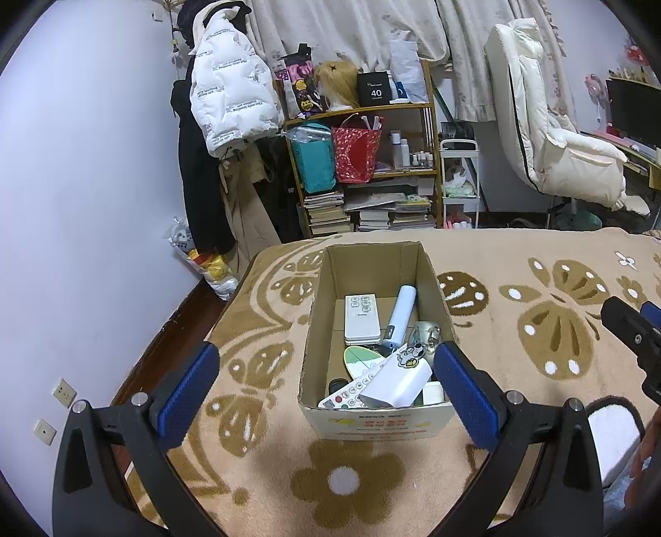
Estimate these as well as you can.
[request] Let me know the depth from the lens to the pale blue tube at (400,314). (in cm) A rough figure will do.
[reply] 36 cm
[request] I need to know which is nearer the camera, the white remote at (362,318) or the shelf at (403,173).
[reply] the white remote
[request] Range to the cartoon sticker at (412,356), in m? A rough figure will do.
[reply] 0.25 m
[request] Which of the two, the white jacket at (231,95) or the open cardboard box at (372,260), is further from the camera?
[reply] the white jacket
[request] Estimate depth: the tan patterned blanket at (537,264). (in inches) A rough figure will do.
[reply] 16 in
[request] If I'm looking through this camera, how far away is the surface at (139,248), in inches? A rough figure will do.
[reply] 36 in
